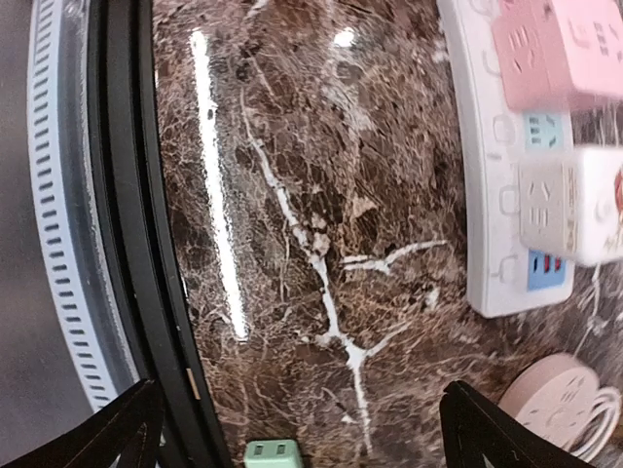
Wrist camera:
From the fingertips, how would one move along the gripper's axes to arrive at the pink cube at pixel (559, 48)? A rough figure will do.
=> Right 5 inches, up 5 inches, forward 3 inches
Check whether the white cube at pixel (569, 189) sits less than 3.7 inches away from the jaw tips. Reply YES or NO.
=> NO
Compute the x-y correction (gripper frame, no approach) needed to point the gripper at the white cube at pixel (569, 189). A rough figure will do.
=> Right 5 inches, up 2 inches
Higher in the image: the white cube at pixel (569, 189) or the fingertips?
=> The white cube at pixel (569, 189)
